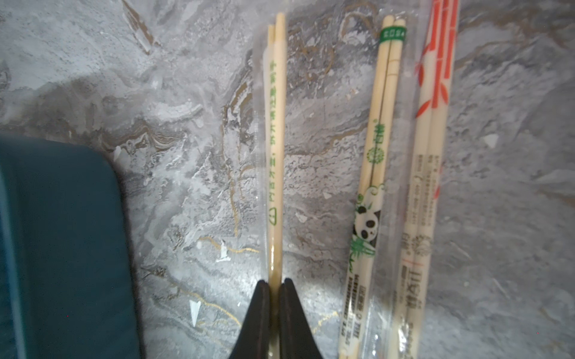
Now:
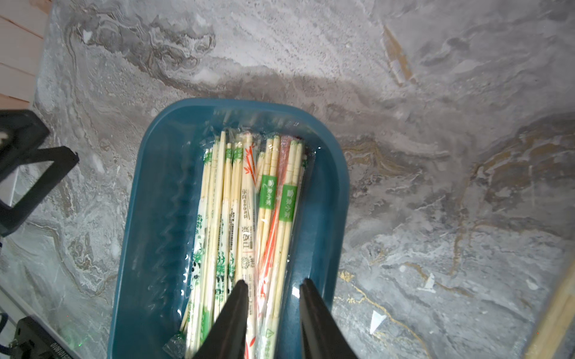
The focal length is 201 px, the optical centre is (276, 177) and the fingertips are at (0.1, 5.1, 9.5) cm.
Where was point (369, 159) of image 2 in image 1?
[145, 140]
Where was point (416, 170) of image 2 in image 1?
[182, 136]
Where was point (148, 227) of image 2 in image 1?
out of view
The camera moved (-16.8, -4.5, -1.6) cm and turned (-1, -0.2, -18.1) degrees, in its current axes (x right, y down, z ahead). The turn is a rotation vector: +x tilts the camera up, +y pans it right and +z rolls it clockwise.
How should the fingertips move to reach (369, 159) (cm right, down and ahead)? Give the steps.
Same point in image 1: (145, 140)
Lens distortion: small
Corrected for the turn = (145, 140) rotated by (1, 0.2, 18.1) degrees = (164, 98)
Parallax in x = 164 - 369 = -205 px
Pixels from centre = 164 - 276 = -112 px
Depth = (focal length * move right - pixels from centre * move ahead) / parallax = (201 * (-16.8) - (-112) * (-1.6)) / (-205) = (-3376.8 - 179.2) / (-205) = -3556 / (-205) = 17.3 cm
Right of the camera = (x - centre x) * depth / focal length = (369 - 276) * 17.3 / 201 = 8.0 cm
Down from the camera = (y - centre y) * depth / focal length = (159 - 177) * 17.3 / 201 = -1.5 cm
From the fingertips = (right, down, depth) - fingertips = (8.0, -1.5, 17.3) - (0.1, 5.1, 9.5) = (7.9, -6.6, 7.8) cm
Is that point where the fingertips would close? no
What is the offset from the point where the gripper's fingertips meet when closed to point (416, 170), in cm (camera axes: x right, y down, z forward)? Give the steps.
Same point in image 1: (182, 136)
Lens distortion: small
Corrected for the turn = (182, 136) rotated by (1, 0.2, 18.1) degrees = (200, 105)
Parallax in x = 200 - 416 = -216 px
Pixels from centre = 200 - 276 = -76 px
Depth = (focal length * move right - pixels from centre * move ahead) / parallax = (201 * (-16.8) - (-76) * (-1.6)) / (-216) = (-3376.8 - 121.6) / (-216) = -3498.4 / (-216) = 16.2 cm
Right of the camera = (x - centre x) * depth / focal length = (416 - 276) * 16.2 / 201 = 11.3 cm
Down from the camera = (y - centre y) * depth / focal length = (170 - 177) * 16.2 / 201 = -0.6 cm
From the fingertips = (right, down, depth) - fingertips = (11.3, -0.6, 16.2) - (0.1, 5.1, 9.5) = (11.2, -5.7, 6.7) cm
Is that point where the fingertips would close? no
